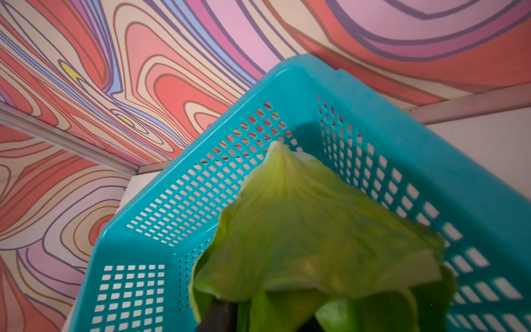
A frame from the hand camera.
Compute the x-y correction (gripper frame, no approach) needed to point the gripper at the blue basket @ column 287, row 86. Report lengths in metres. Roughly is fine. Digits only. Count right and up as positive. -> (0.03, 0.07)
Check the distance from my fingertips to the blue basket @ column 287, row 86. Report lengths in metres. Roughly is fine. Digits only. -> 0.15
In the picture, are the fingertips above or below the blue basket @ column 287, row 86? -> below
